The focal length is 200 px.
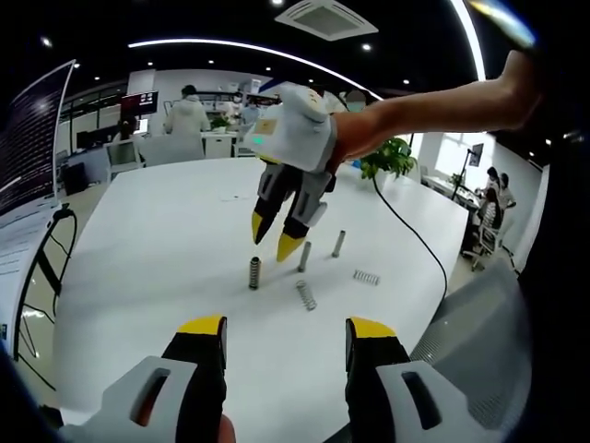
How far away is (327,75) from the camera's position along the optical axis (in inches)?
175.22

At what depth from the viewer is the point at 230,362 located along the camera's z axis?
184mm

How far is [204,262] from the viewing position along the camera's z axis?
0.32 meters

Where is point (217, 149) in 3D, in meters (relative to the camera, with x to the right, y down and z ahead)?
(-1.130, -1.255, 2.678)

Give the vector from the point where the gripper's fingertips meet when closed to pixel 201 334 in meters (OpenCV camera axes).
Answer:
(-0.045, -0.010, -0.041)

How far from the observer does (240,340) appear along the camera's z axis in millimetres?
214

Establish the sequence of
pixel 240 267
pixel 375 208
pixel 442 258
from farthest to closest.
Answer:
pixel 375 208 → pixel 442 258 → pixel 240 267

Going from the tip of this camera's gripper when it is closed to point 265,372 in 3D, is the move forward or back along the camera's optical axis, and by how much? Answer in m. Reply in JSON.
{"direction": "forward", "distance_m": 0.066}

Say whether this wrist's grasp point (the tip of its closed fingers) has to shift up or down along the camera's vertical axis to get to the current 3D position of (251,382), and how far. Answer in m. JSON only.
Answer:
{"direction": "down", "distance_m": 0.112}

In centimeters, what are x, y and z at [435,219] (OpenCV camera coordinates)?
(70.8, -5.5, 75.8)

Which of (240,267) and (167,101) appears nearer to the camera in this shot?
(240,267)

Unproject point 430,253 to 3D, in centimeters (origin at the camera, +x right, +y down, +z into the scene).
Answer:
(41.6, 6.8, 47.0)

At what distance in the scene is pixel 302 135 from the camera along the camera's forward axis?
148 mm

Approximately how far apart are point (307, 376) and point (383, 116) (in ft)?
1.03

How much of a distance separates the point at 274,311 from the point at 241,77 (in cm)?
623.3

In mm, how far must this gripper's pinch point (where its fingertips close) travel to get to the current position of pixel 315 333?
151

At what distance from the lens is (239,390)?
0.15 m

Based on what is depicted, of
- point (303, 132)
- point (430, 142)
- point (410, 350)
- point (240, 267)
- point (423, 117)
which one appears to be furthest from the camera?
point (430, 142)

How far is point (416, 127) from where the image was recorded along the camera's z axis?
0.593 ft

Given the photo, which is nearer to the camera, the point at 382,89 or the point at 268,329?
the point at 268,329

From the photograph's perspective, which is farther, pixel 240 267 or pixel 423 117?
pixel 240 267

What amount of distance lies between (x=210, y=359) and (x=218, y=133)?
3.64 m

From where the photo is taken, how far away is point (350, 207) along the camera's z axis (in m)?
0.66

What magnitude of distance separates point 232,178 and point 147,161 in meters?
0.71

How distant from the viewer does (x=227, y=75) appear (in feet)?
13.27

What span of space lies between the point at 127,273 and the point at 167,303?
0.377 feet

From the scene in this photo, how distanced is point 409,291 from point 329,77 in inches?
254.12
